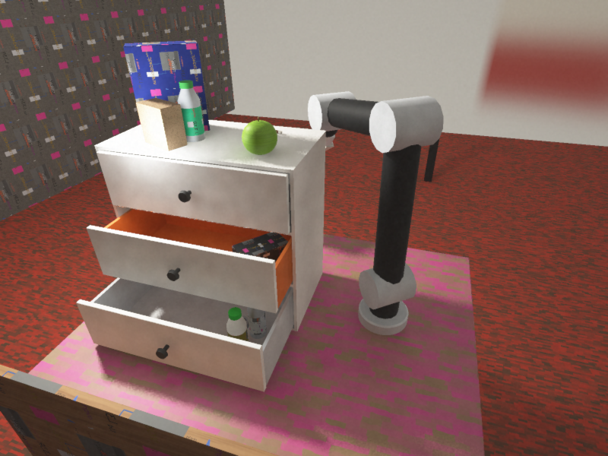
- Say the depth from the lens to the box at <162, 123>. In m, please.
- 0.840 metres
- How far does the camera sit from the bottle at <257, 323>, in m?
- 0.963 metres
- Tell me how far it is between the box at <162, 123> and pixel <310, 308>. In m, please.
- 0.620 metres
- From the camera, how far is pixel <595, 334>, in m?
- 2.229 metres
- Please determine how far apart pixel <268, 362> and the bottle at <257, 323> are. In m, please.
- 0.120 metres
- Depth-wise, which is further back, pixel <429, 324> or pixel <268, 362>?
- Pixel <429, 324>
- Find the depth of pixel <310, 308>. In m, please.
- 1.099 metres
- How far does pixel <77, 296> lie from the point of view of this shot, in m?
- 2.530 metres
